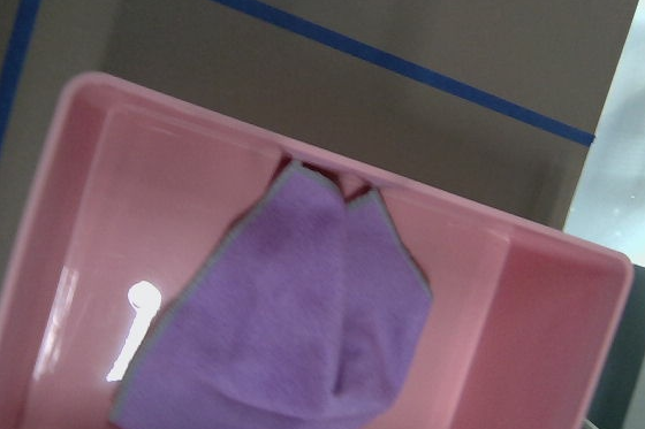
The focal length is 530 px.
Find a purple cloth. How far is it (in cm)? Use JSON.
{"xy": [290, 349], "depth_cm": 35.5}
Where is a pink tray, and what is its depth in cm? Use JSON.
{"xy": [83, 211], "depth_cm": 31.7}
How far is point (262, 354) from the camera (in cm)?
35.2
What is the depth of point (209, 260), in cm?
34.5
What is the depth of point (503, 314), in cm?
39.2
